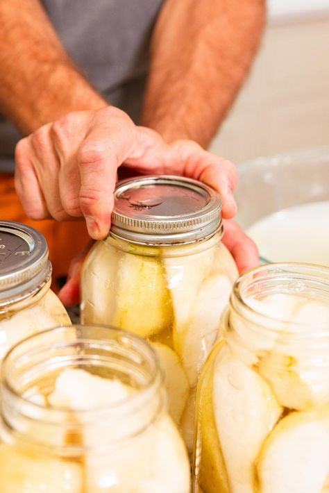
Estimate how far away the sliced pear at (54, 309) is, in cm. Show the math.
Edge pixels: (47, 290), (70, 325)
Actual size ≈ 2.9 cm
Size in pixels = √((70 - 47)² + (325 - 290)²) = 42 px
Focal length ≈ 610 px
Depth = focal length · actual size / size in pixels = 610 · 2.9 / 42 = 42.1 cm
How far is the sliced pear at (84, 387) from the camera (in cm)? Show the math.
Edge pixels: (54, 386), (130, 394)
Actual size ≈ 3.9 cm
Size in pixels = √((130 - 54)² + (394 - 386)²) = 76 px
Depth = focal length · actual size / size in pixels = 610 · 3.9 / 76 = 31.3 cm
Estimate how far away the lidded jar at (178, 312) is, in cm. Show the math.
Edge pixels: (134, 178), (188, 450)
Actual size ≈ 20.7 cm
Size in pixels = √((188 - 134)² + (450 - 178)²) = 277 px
Depth = focal length · actual size / size in pixels = 610 · 20.7 / 277 = 45.6 cm
